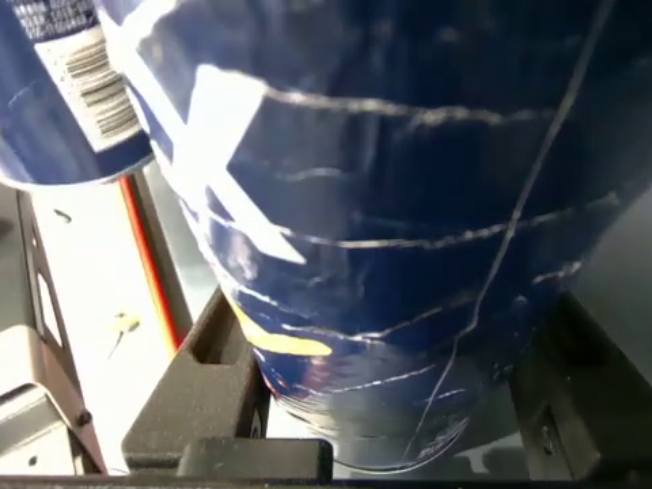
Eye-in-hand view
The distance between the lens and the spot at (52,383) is 0.311 m.
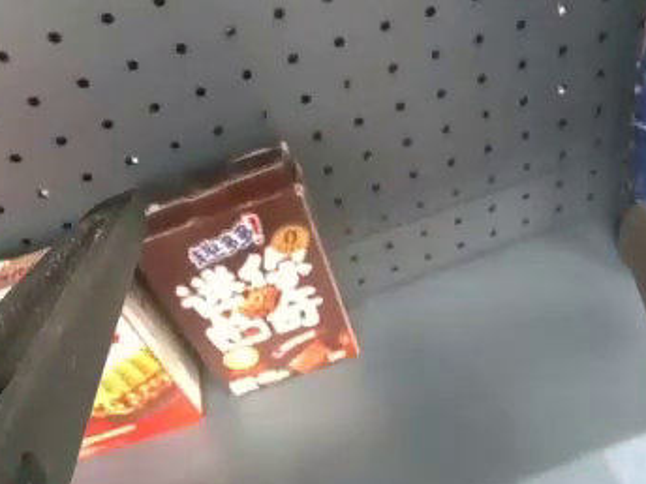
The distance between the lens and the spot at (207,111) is 0.323 m.
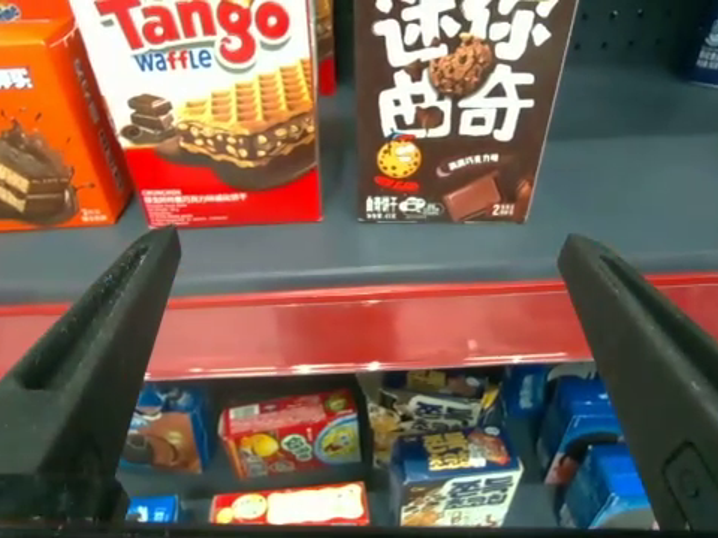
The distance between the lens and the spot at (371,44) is 0.211 m.
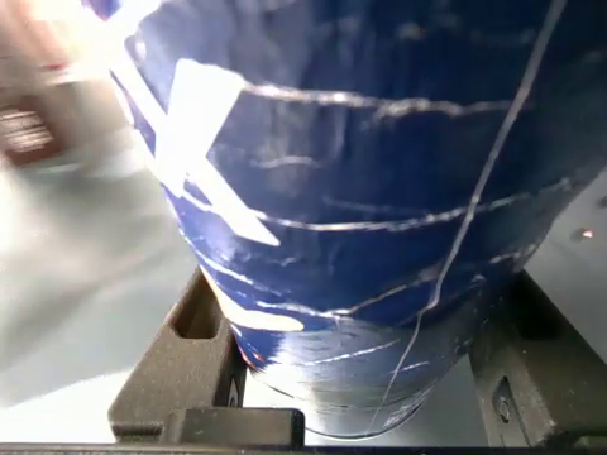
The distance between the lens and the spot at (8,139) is 0.255 m.
